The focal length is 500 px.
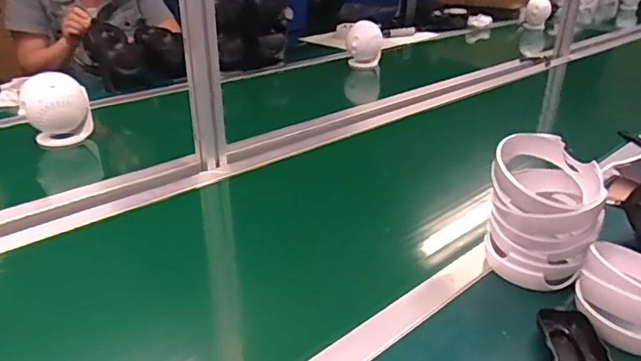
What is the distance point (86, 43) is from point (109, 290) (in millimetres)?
993

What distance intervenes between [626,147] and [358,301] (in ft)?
2.50

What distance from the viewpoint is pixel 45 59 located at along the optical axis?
1.53 m

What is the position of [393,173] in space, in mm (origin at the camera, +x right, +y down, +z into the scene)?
(204, -19, 1408)

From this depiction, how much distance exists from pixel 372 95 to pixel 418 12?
2.776 feet

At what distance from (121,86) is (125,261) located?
87.5 cm

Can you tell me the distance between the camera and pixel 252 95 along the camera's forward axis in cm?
156.2

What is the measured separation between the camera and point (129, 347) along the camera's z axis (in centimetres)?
194.5

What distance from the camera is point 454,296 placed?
59.5cm

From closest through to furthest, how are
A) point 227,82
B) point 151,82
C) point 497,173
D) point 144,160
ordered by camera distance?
1. point 497,173
2. point 151,82
3. point 227,82
4. point 144,160

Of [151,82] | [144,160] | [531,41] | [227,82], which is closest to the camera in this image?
[151,82]

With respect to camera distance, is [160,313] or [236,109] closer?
[236,109]

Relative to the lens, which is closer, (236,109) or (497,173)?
(497,173)

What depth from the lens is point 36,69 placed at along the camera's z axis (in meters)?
1.58

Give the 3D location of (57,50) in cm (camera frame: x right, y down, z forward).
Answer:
(-80.5, -39.8, 153.3)

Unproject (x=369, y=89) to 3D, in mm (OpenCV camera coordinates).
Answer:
(161, -300, 1649)

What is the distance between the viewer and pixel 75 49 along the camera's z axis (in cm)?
149.6

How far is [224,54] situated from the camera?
152.1 cm

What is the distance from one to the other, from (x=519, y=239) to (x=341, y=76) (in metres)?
1.16

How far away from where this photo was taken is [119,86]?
52.63 inches

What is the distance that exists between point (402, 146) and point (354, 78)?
373 mm

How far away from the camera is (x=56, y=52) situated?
1.53m

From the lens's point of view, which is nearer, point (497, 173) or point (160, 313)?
point (497, 173)
